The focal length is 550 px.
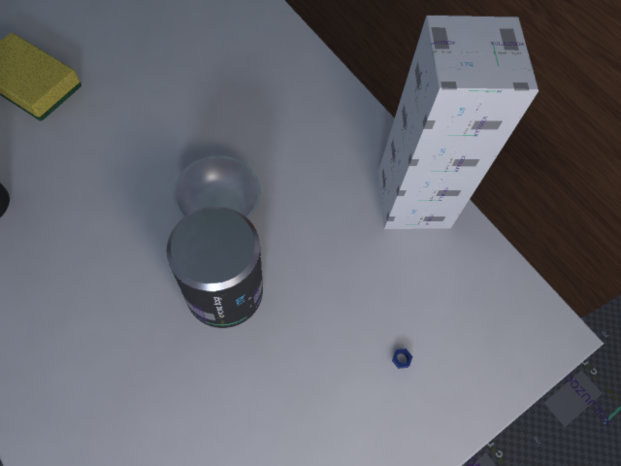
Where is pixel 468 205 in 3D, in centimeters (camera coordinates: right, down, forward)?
(17.0, -3.0, 59.1)

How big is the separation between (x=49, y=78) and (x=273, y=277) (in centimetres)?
33.5

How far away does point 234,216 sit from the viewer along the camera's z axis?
44.5 centimetres

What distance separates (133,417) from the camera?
1.564ft

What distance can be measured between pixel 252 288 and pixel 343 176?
19.3cm

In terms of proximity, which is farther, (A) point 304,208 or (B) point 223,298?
(A) point 304,208

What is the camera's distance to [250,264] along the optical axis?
0.429 meters

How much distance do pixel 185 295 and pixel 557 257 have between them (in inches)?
32.67

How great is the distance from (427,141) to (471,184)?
0.287 ft

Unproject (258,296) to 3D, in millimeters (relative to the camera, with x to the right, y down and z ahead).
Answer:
(-48, 58, 500)

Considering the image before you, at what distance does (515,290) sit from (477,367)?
92 millimetres

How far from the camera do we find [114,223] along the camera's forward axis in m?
0.558

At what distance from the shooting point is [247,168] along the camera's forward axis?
56.4cm

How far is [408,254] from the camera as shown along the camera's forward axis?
0.561m

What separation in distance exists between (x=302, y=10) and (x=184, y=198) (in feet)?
3.230

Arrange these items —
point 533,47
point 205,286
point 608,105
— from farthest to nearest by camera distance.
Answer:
point 533,47, point 608,105, point 205,286

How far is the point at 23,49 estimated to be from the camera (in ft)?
2.027

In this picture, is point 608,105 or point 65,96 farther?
point 608,105

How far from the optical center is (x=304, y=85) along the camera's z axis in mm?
651

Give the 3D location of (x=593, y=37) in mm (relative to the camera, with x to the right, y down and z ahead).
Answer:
(390, -269, 753)

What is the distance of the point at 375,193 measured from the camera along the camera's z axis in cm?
59.1

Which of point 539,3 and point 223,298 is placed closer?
point 223,298

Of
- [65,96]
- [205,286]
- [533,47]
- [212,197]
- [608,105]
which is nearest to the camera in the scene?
[205,286]
